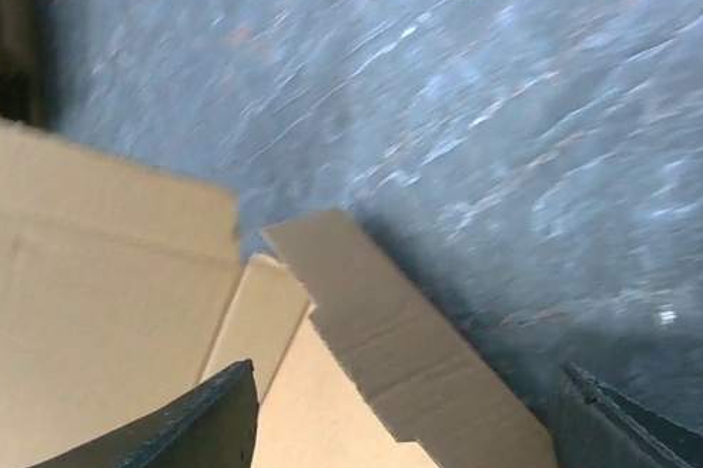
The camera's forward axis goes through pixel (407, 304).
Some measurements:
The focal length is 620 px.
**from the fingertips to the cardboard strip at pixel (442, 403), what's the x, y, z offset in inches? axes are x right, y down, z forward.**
(0.4, 0.3, 0.4)

